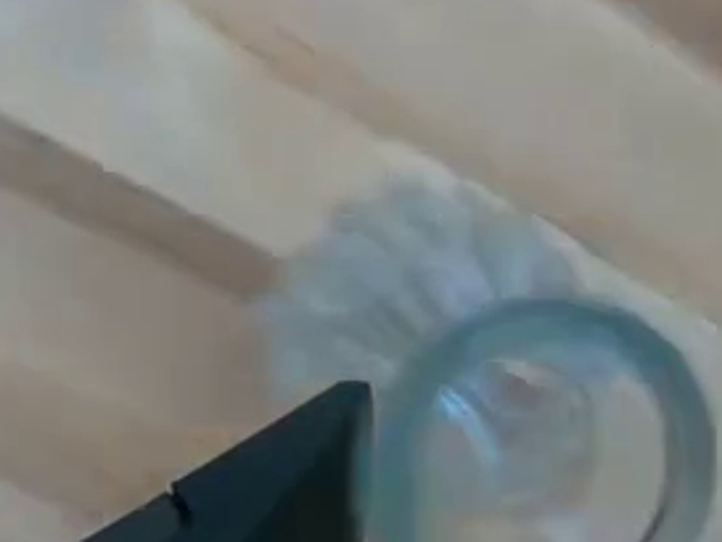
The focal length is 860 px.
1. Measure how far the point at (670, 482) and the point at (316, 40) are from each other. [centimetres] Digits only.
13.7
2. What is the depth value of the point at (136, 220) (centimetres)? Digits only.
19.0
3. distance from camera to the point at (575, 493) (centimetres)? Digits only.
20.6
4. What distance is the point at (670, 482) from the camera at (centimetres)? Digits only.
20.8
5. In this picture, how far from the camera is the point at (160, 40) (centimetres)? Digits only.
18.7
